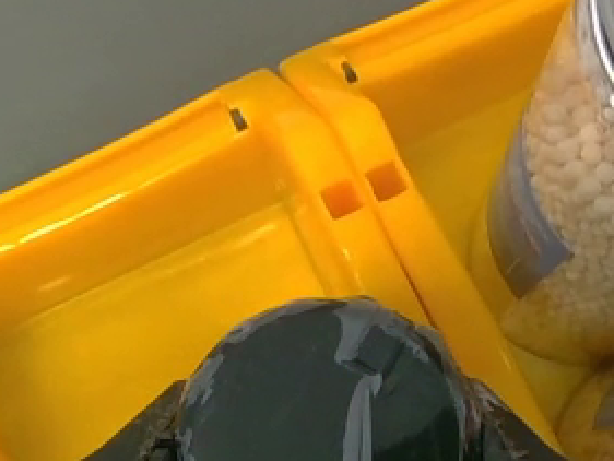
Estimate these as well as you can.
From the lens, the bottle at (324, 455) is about eleven centimetres away.
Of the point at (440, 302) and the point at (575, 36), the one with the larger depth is the point at (440, 302).
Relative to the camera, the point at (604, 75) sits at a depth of eleven centimetres.
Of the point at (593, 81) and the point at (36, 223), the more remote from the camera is the point at (36, 223).
